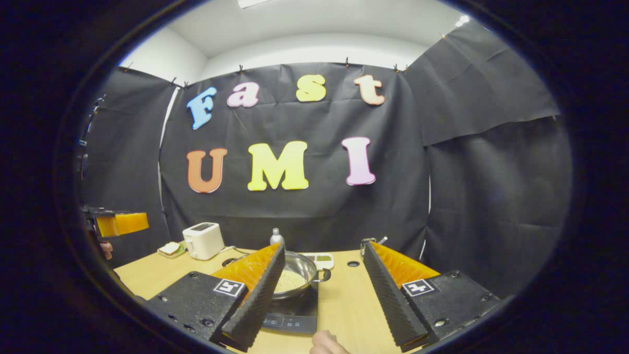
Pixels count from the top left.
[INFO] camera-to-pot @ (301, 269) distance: 48.0 centimeters.
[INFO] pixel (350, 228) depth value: 90.8 centimeters.
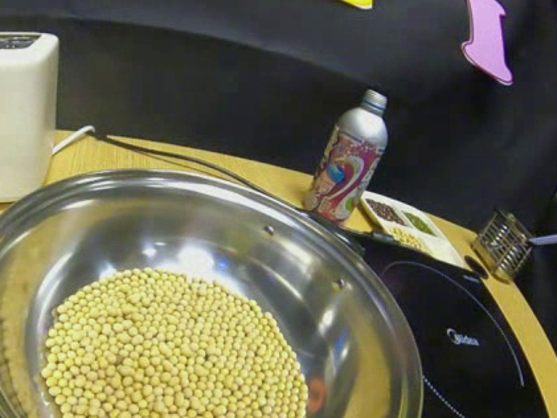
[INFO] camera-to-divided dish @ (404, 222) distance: 59.5 centimeters.
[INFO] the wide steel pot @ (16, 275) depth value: 19.6 centimeters.
